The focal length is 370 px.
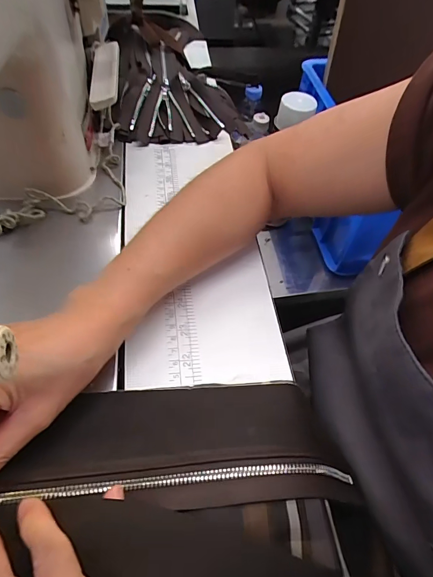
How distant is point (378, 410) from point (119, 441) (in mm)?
155

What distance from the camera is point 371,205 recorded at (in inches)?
11.49

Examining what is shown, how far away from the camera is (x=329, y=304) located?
2.114ft

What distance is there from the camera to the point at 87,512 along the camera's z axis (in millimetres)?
189

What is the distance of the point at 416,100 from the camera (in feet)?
0.759

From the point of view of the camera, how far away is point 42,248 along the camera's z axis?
31.8cm

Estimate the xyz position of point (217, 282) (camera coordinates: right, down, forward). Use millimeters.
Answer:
(0, -5, 312)

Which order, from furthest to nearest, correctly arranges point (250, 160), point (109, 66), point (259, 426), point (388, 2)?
point (388, 2) > point (109, 66) > point (250, 160) > point (259, 426)

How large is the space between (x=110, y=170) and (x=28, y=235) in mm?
106

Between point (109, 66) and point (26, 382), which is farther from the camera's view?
point (109, 66)

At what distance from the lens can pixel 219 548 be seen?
0.620 ft

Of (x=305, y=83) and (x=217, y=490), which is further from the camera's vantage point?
(x=305, y=83)

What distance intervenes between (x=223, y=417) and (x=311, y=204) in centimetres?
18.6

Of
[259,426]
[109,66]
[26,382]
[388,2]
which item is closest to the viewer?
[26,382]

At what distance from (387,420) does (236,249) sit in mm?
169

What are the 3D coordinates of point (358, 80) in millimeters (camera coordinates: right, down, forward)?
(298, -436, 794)

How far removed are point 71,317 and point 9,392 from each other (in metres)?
0.059

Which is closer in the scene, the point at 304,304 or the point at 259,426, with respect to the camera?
the point at 259,426

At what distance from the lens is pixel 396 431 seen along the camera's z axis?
0.198 m

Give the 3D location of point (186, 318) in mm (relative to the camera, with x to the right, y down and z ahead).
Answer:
(-23, 24, 287)

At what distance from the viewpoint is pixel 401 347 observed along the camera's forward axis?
0.573 feet

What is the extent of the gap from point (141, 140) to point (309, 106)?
0.360m

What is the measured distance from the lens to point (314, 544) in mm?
196
